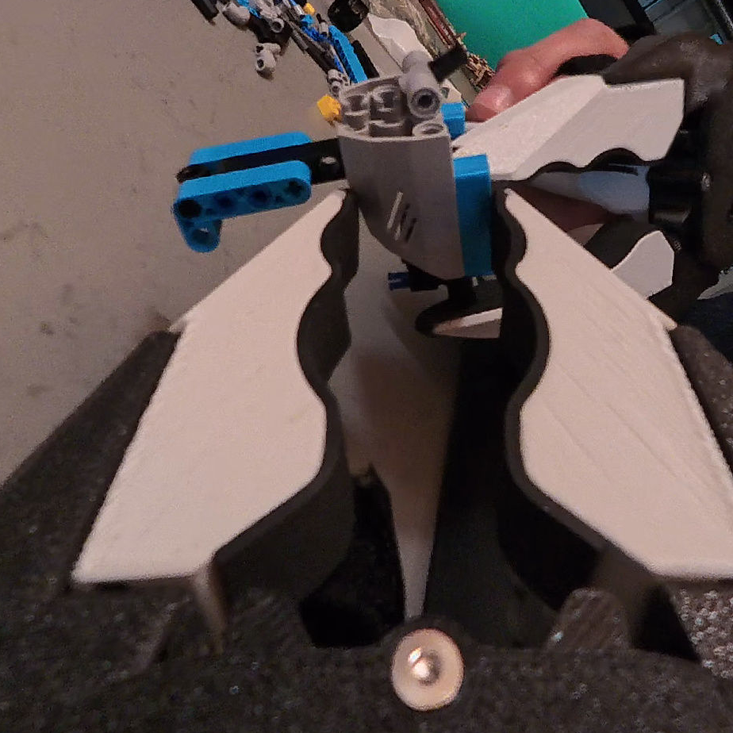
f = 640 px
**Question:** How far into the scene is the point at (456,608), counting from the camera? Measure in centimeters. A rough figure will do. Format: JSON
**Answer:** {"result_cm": 23}

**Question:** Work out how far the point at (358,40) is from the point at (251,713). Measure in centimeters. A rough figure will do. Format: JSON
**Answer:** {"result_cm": 61}

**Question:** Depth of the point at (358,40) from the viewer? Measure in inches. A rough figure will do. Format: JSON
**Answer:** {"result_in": 22}

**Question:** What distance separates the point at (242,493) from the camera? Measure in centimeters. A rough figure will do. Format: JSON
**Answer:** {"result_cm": 8}

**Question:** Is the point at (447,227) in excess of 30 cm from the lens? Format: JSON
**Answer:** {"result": false}

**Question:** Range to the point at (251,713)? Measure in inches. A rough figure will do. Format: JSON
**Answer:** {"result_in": 2}

